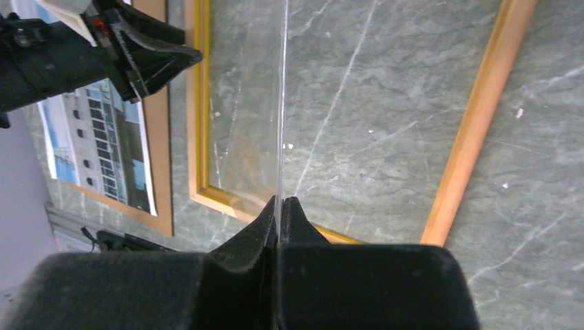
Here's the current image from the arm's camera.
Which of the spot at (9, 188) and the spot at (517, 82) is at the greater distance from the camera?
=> The spot at (9, 188)
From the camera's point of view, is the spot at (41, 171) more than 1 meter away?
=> Nope
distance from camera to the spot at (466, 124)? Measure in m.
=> 0.262 meters
